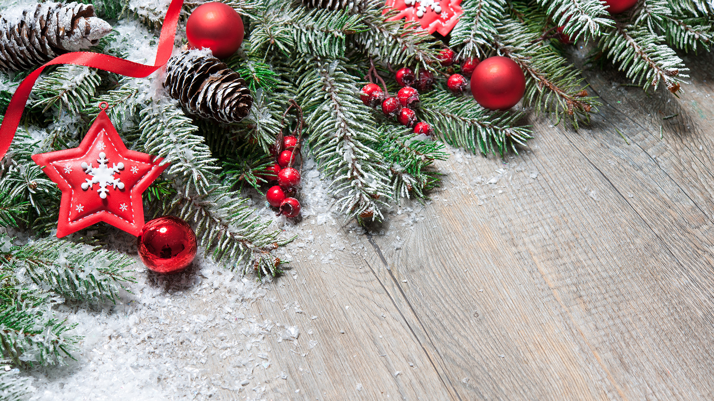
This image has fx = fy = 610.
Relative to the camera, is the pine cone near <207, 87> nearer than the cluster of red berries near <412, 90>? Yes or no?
yes
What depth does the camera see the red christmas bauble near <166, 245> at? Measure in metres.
0.558 metres
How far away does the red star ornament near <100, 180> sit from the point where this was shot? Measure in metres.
0.567 metres
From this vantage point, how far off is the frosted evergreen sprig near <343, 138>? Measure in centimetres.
61.3 centimetres
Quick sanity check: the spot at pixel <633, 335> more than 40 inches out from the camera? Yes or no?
no
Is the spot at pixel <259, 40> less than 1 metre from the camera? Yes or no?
yes
